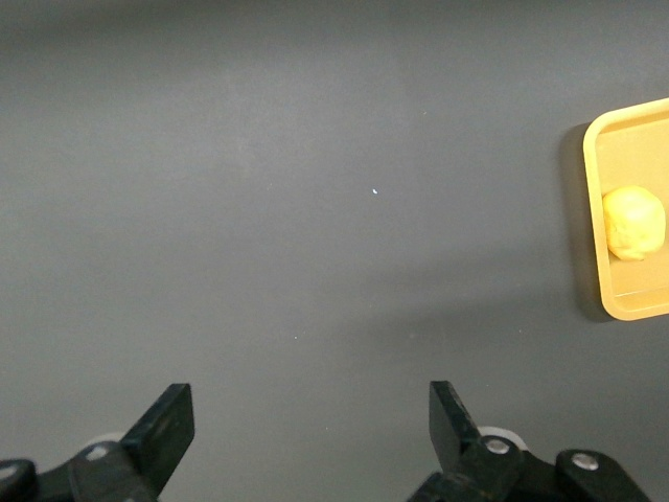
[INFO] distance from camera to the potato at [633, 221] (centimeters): 47.0
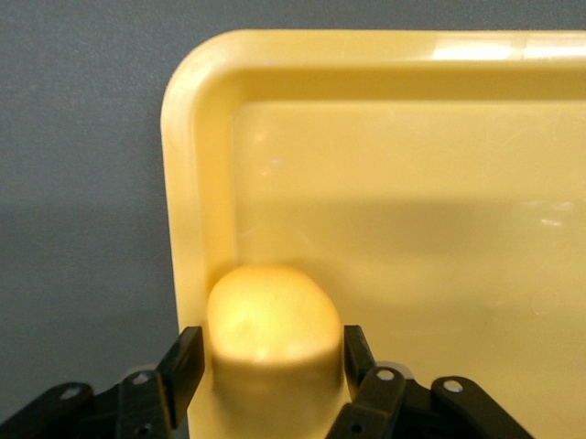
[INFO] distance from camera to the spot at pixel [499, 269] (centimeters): 19.3
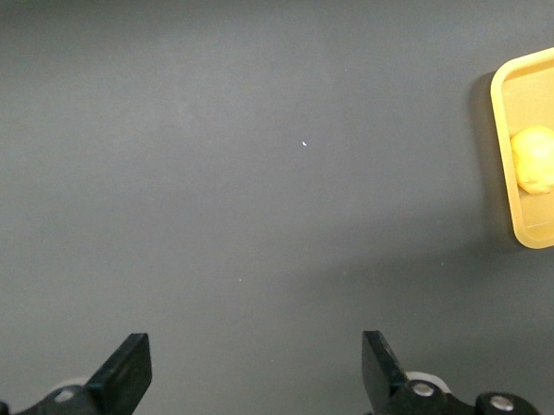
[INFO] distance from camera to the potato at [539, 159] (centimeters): 46.9
